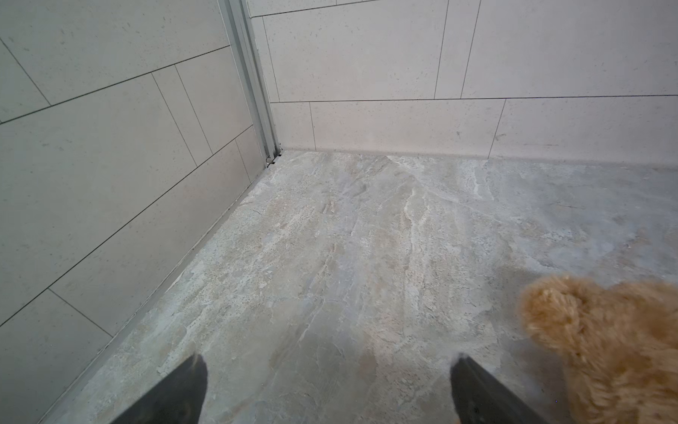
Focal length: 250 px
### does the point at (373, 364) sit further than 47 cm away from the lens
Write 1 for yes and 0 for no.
0

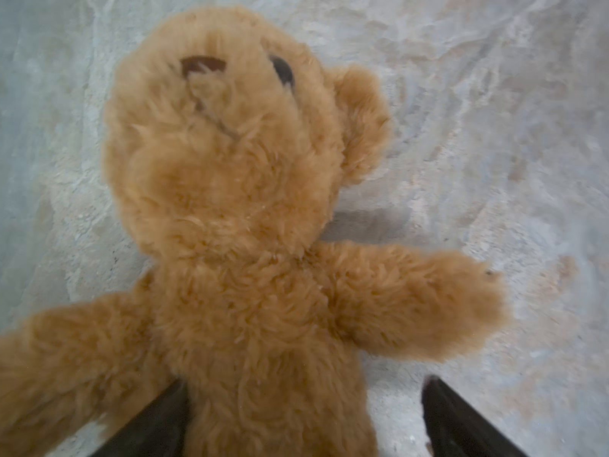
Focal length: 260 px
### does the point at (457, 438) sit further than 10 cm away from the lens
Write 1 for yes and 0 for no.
0

